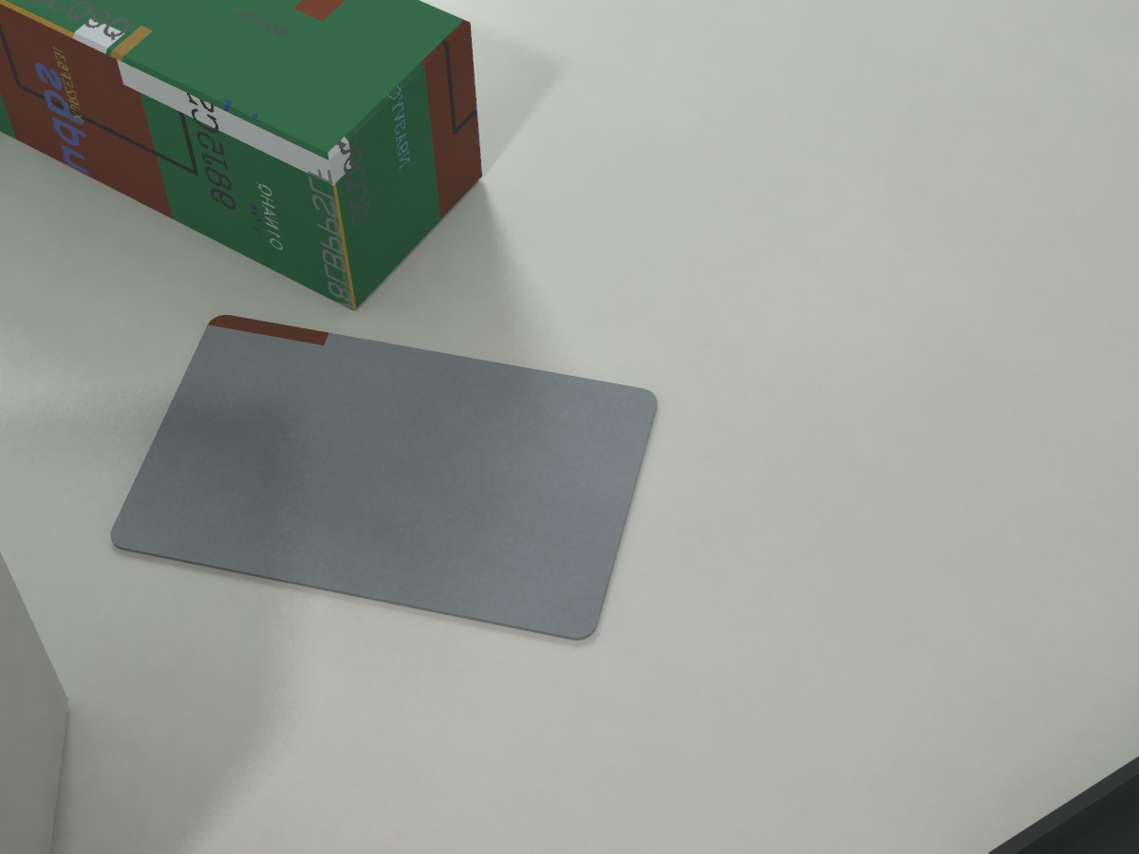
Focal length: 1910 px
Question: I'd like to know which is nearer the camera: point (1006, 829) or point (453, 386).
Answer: Point (1006, 829).

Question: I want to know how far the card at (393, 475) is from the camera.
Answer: About 33.6 cm.

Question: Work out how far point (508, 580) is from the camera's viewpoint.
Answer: About 32.2 cm.

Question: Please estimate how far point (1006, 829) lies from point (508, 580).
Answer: About 9.0 cm.

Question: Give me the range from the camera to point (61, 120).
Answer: About 37.3 cm.

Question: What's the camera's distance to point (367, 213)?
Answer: About 34.8 cm.

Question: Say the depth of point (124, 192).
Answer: About 37.9 cm.

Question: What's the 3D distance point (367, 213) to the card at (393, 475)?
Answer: About 4.9 cm.

